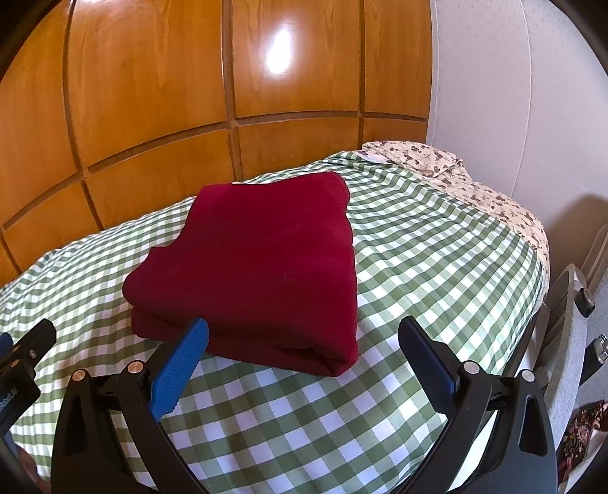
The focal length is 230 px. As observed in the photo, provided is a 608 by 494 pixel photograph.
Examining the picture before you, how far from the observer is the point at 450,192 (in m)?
0.487

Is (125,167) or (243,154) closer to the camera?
(125,167)

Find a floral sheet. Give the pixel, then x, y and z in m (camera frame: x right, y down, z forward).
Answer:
(474, 186), at (0.492, -0.200, 0.530)

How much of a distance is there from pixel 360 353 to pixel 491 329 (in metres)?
0.165

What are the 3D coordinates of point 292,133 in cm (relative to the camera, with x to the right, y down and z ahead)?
(-3.2, -31.4, 55.1)

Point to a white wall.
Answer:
[513,94]

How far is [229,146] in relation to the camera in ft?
1.620

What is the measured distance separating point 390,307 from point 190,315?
0.600 ft

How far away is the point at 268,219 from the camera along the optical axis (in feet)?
0.794

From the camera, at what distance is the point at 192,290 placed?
0.541 feet

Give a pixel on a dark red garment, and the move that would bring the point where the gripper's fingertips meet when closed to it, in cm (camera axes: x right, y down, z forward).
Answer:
(262, 266), offset (-3.6, -2.7, 6.1)

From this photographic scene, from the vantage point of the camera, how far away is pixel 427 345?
7.9 centimetres

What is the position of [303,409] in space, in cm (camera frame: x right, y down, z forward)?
(-0.1, 11.6, 14.9)

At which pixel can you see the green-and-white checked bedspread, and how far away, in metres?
(417, 243), 0.313 metres

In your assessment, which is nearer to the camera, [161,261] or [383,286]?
[161,261]

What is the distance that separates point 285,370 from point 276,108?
0.552m

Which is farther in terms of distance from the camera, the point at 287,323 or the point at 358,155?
the point at 358,155

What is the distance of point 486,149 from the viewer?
0.592 m

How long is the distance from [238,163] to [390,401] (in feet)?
1.833

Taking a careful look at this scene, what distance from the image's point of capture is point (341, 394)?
157 millimetres

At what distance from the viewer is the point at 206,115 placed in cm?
42.3
